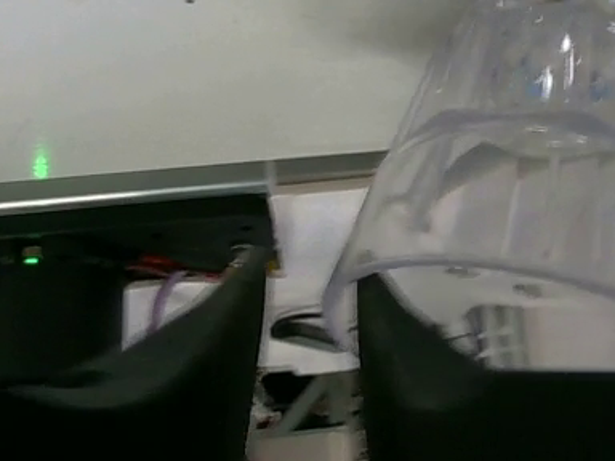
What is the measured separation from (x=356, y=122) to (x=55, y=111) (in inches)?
3.93

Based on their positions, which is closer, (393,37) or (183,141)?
(393,37)

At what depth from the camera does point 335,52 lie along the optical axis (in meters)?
0.180

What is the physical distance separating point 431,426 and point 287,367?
0.736m

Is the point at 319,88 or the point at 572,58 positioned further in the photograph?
the point at 319,88

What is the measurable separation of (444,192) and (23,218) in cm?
19.5

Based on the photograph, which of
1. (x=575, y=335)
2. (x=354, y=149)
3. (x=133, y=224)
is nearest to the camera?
(x=354, y=149)

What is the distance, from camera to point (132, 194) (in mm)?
259

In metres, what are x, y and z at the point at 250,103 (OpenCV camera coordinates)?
(-0.018, -0.042, 0.204)

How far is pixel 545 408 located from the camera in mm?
33

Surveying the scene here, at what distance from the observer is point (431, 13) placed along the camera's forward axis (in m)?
0.166

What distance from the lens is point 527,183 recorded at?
0.475 ft

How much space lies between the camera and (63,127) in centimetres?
20.9

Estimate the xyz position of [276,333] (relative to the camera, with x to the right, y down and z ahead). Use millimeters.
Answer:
(-25, 82, 512)

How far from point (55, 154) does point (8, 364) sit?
0.088 metres

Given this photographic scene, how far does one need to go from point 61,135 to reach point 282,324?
1.018ft

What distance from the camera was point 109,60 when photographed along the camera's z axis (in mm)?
176

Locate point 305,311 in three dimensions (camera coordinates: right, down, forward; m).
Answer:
(-0.001, 0.060, 0.480)

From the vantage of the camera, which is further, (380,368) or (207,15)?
(207,15)

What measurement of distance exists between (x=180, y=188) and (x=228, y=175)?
0.068ft

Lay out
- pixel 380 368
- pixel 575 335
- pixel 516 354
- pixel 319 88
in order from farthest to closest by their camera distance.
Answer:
pixel 516 354, pixel 575 335, pixel 319 88, pixel 380 368

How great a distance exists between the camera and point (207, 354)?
0.287ft

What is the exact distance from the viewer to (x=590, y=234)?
0.456 feet
